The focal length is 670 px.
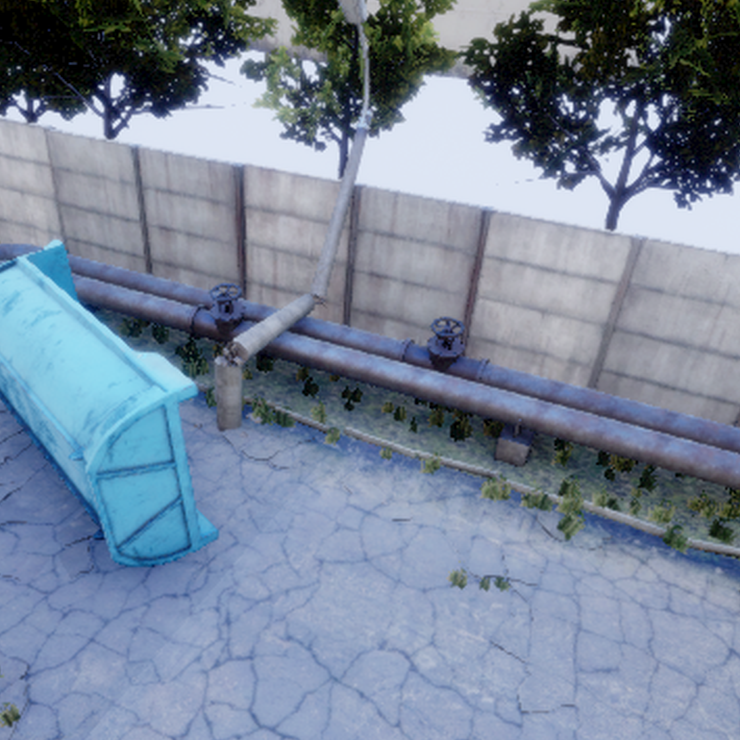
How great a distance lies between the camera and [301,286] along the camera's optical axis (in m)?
16.4

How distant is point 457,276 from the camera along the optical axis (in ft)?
48.4

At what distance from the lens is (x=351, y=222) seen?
15119 millimetres

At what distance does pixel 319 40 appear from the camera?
19.5 m

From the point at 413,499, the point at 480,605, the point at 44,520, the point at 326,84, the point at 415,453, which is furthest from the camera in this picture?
the point at 326,84

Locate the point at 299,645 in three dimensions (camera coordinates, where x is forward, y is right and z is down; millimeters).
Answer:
(8499, -946, 3651)

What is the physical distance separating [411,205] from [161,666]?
10269 mm

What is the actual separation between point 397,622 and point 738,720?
4.40 meters

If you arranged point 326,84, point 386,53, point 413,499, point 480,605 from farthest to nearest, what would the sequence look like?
point 326,84
point 386,53
point 413,499
point 480,605

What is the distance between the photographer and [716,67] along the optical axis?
50.4 ft

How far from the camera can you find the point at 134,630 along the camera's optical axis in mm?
8434

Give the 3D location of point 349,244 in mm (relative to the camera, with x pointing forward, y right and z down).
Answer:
(15424, -508, -2775)

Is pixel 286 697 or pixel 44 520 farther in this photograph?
pixel 44 520

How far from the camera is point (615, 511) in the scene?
11.4 m

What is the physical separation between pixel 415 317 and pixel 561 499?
5.71 metres

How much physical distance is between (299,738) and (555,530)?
5515 millimetres

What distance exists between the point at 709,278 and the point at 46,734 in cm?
1288

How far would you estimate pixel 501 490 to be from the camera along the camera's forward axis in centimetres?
1152

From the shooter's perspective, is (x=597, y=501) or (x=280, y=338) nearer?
(x=597, y=501)

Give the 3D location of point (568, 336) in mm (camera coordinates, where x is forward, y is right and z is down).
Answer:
(14323, 4135, -640)

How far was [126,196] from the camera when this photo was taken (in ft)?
56.3

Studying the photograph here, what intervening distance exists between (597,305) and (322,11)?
1124 cm
